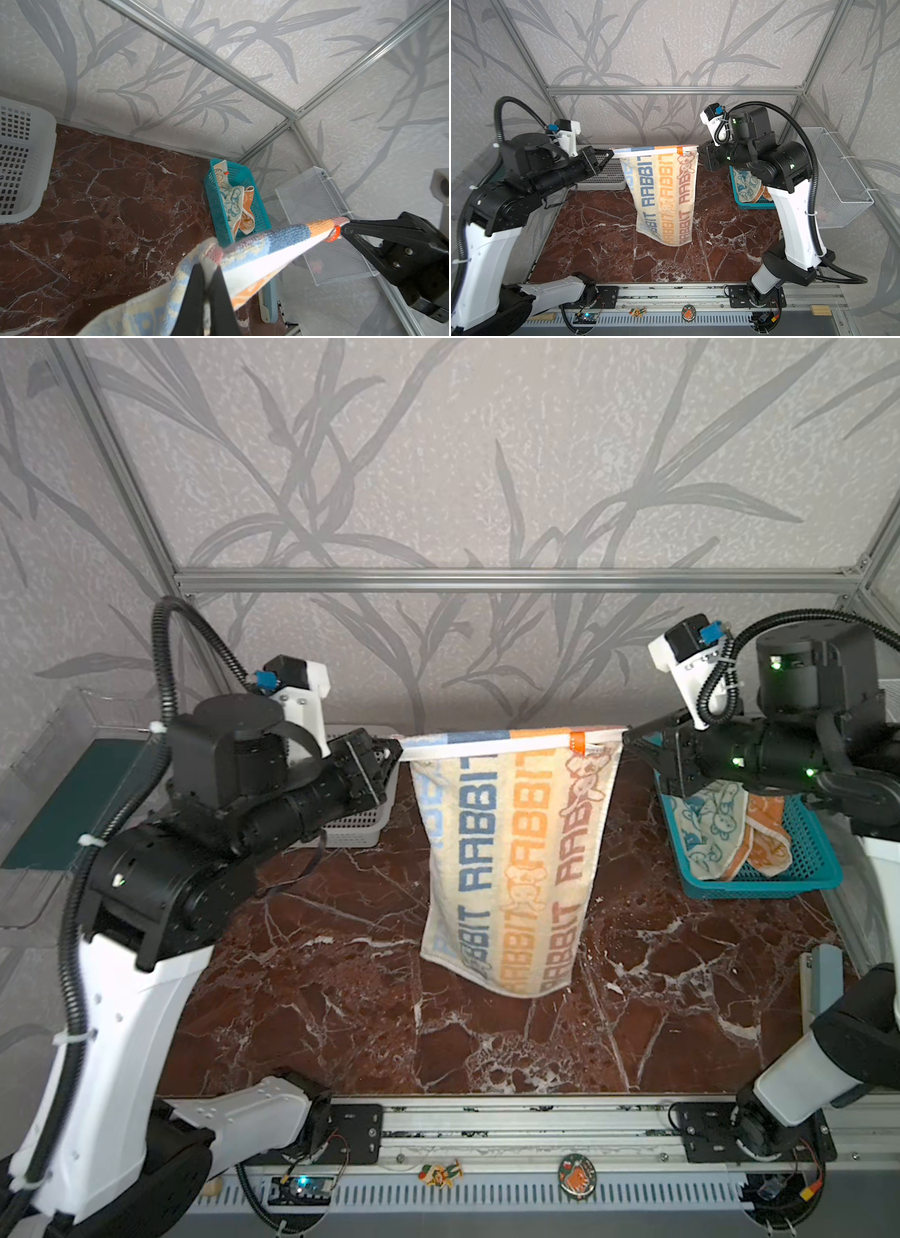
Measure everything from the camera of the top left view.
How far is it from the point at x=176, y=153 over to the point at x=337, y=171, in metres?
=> 0.652
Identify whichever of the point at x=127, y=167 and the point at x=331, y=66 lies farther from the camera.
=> point at x=331, y=66
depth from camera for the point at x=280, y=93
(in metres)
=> 0.776
